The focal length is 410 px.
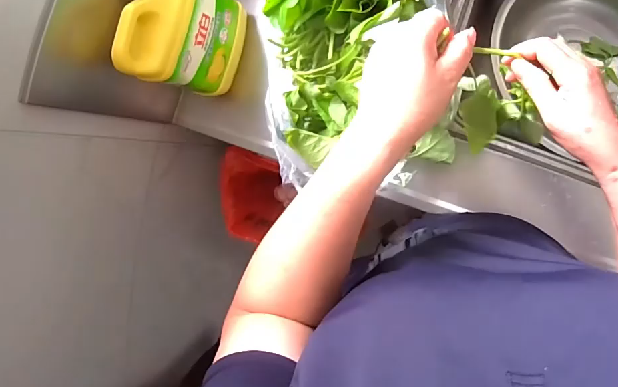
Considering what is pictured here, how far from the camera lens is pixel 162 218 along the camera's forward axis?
0.69 m

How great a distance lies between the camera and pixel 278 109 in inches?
18.06

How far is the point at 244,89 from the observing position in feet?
2.10

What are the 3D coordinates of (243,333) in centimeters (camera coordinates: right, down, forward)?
(-5.6, 11.2, 31.6)

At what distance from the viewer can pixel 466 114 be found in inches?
13.82

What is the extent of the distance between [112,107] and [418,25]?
526 mm

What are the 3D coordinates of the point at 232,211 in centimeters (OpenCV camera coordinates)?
(-14.6, 3.3, 77.2)

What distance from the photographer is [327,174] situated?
31.0 cm

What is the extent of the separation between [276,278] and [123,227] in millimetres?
481

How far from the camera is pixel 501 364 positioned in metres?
0.20

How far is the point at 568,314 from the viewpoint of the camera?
210 mm

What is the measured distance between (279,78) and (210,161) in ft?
0.96

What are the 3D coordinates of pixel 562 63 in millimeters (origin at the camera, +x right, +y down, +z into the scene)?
(196, -105, 267)

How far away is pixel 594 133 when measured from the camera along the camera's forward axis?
25.8 centimetres

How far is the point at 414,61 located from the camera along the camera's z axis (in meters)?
0.27

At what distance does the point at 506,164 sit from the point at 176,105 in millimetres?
511
